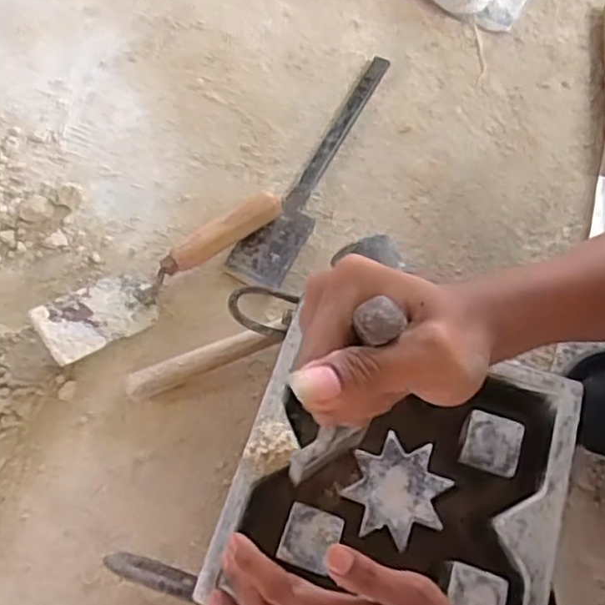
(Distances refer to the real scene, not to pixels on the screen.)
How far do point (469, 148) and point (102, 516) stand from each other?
538 millimetres

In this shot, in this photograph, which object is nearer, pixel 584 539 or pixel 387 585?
pixel 387 585

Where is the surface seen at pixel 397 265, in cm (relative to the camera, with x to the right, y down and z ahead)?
(9.0, -3.6, 60.5)

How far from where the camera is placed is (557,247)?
0.669 meters

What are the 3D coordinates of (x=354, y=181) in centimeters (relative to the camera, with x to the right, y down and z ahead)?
(5.8, -13.6, 70.7)

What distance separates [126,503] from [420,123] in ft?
1.659

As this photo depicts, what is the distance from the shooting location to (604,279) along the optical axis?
315 mm

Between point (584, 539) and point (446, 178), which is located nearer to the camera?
point (584, 539)

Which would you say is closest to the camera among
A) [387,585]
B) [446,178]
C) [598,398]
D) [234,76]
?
[387,585]

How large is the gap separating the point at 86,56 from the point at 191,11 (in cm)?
14.8

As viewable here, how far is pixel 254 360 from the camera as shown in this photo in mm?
655

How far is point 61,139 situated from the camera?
769 millimetres

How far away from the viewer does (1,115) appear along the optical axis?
78.8 cm

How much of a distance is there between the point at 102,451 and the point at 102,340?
10.6 centimetres

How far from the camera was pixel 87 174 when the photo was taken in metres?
0.750

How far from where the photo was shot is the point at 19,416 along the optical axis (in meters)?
0.656

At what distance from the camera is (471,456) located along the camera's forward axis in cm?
48.3

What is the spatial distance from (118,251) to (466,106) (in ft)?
1.430

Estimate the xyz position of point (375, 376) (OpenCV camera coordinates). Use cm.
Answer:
(2.9, 2.9, 26.1)

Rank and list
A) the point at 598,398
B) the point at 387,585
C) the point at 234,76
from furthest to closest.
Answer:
the point at 234,76 > the point at 598,398 > the point at 387,585

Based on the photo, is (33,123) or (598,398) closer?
(598,398)

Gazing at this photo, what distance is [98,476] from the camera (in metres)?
0.636

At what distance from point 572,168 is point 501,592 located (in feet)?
1.493
